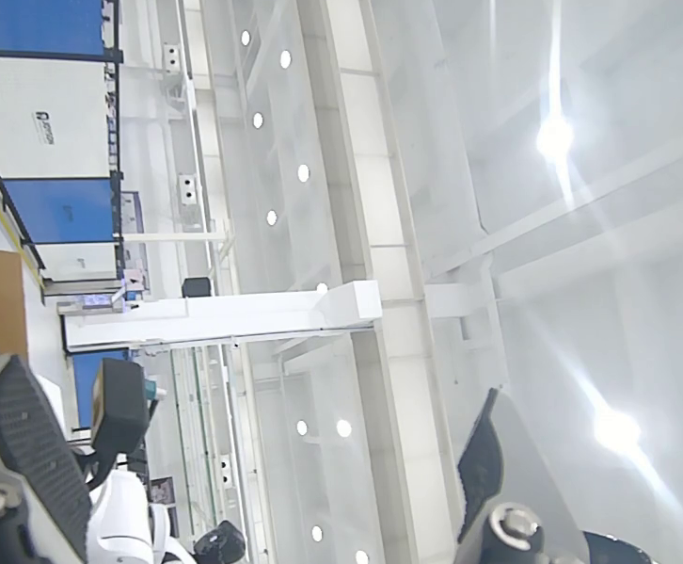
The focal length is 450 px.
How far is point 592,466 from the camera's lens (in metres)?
4.249

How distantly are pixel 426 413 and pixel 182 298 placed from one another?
3.507 meters

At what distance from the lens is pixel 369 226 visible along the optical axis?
5804 millimetres

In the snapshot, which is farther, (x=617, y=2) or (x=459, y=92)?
(x=459, y=92)

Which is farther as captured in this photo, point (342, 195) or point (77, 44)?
point (342, 195)

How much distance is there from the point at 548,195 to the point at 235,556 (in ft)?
13.765

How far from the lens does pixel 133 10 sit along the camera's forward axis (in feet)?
21.661

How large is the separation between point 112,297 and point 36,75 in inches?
148.09

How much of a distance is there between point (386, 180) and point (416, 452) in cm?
332.8

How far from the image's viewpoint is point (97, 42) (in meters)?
2.573

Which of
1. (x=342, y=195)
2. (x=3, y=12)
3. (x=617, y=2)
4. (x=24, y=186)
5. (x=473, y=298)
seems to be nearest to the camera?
(x=3, y=12)

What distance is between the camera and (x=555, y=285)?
465.1cm

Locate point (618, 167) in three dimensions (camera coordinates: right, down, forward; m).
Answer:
(2.252, -0.918, 4.255)

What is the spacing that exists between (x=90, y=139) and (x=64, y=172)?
0.500m

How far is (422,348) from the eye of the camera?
5.660 metres

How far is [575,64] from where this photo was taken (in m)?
4.505

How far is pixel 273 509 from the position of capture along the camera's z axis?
22.255 feet

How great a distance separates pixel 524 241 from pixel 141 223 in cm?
488.9

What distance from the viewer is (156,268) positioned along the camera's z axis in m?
6.629

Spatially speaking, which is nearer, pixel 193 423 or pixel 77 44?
pixel 77 44

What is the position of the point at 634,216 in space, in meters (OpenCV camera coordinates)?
(2.351, -0.510, 4.148)

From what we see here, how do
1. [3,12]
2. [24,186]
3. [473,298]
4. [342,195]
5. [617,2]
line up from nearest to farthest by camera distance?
[3,12] < [24,186] < [617,2] < [473,298] < [342,195]

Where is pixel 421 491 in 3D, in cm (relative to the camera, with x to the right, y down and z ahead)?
(97.0, 242.8, 515.1)
